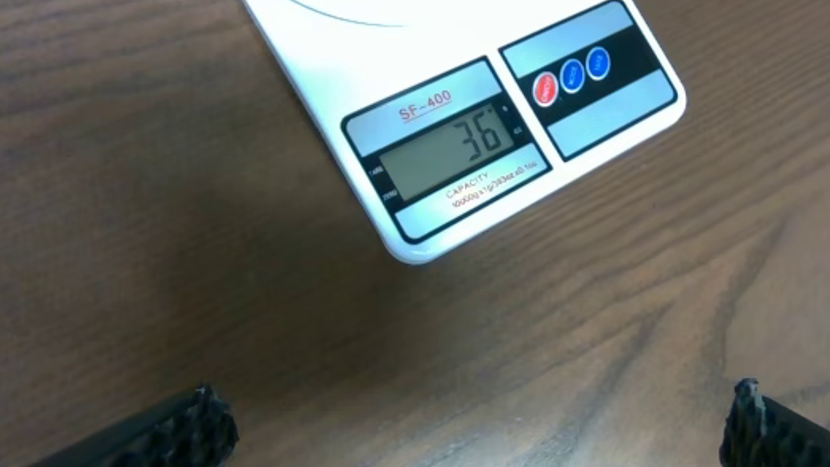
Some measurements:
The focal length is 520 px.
1. Which direction along the image's vertical axis must the gripper shift to point at the display?
up
2. If the hand keeps moving straight where it points, how far until the fingertips are level with the display? [inches] Round it. Number only.
5
3. How much does the wrist need to advance for the fingertips to be even with the scale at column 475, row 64? [inches] Round it. Number only.
6
4. hand lined up w/ the scale to within 1 inch? Return a boolean.
false
